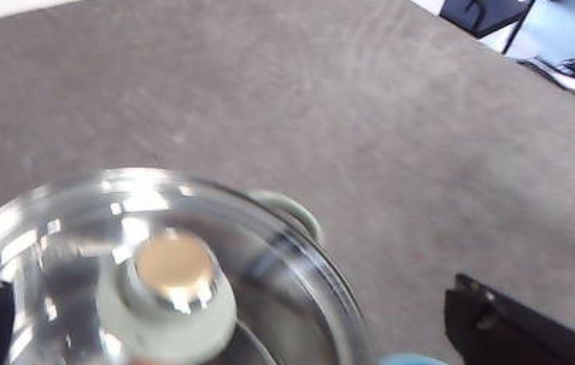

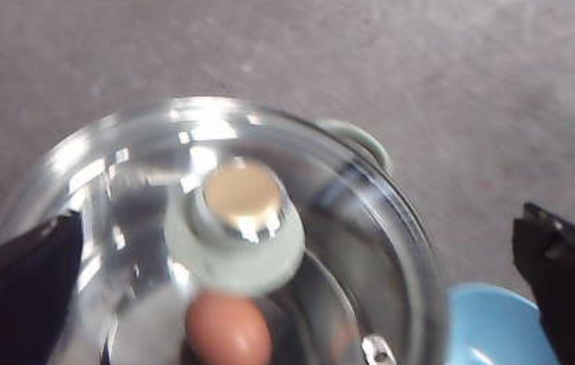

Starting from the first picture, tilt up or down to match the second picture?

down

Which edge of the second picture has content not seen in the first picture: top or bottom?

bottom

